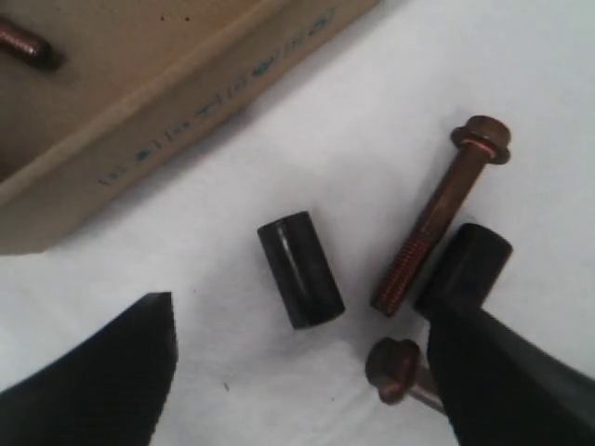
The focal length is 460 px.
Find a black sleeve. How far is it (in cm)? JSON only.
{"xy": [299, 269], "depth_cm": 12.7}
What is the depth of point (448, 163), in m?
0.151
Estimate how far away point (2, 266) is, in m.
0.133
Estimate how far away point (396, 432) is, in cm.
14.1
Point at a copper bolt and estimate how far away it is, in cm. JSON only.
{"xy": [442, 212], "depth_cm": 13.9}
